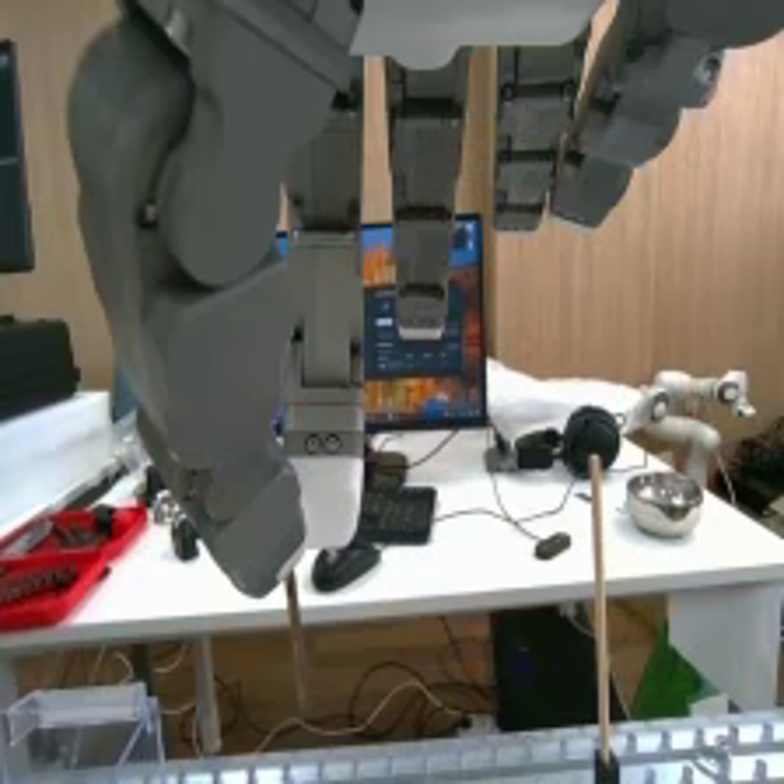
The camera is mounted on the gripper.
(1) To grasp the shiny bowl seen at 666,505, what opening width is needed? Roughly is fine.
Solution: about 0.10 meters
